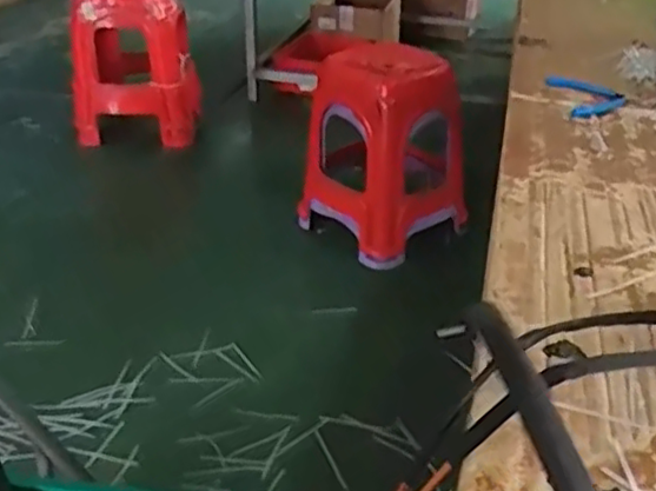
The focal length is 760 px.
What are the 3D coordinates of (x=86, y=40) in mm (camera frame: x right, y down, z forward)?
(-758, -649, 2497)

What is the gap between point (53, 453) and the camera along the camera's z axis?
1.233 metres

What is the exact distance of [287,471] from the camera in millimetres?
1475

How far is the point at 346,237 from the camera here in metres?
2.052

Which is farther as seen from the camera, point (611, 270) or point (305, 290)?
point (305, 290)

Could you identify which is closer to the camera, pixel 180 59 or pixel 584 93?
pixel 584 93

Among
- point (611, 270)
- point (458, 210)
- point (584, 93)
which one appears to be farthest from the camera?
point (458, 210)

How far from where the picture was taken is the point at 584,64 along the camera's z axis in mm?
1217

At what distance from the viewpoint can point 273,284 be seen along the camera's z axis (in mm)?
2007

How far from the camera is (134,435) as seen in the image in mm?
1463

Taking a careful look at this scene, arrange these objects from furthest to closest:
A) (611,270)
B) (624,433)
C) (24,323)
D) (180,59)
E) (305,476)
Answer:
(180,59) > (24,323) > (305,476) > (611,270) > (624,433)

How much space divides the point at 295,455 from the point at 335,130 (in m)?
0.876

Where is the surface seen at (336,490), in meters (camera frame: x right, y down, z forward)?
(0.017, 0.472, 1.480)

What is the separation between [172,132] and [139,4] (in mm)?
421

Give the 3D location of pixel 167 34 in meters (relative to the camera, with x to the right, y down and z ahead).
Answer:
(-0.505, -0.671, 2.483)

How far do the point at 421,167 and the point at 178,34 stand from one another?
0.911 metres

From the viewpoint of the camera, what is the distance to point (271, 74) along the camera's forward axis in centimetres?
284.8

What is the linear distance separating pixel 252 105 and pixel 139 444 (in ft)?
5.667

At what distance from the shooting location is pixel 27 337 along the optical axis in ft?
5.582

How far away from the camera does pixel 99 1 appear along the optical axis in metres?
2.409

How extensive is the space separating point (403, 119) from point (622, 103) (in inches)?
33.28

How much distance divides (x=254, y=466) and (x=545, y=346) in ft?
3.043
